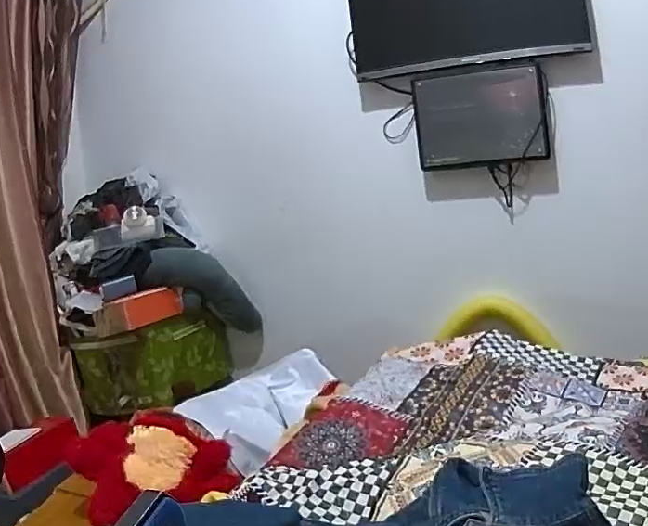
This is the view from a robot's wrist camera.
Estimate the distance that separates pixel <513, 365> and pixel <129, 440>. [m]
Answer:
Approximately 0.70 m.
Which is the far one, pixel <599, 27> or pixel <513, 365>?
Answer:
Pixel <599, 27>.
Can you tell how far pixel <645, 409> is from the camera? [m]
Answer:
Approximately 0.76 m.
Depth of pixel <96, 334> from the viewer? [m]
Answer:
Approximately 1.86 m.
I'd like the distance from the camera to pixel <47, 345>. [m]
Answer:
Approximately 1.92 m.
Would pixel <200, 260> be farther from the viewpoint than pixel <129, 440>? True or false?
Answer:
True.
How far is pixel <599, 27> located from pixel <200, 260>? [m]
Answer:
Approximately 1.53 m.
